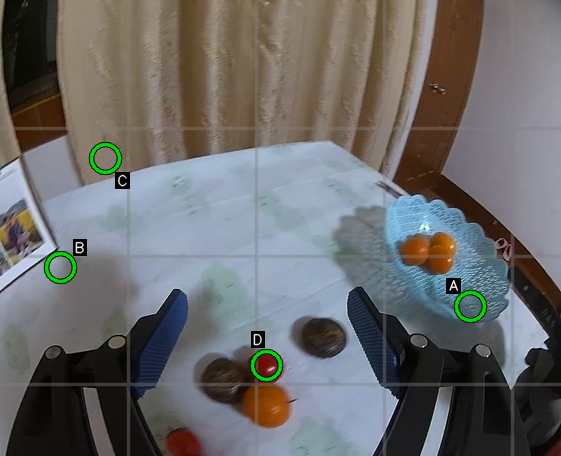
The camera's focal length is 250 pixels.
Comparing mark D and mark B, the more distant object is mark B.
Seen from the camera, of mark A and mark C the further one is mark C.
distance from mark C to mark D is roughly 613 millimetres
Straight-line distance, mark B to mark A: 539 millimetres.
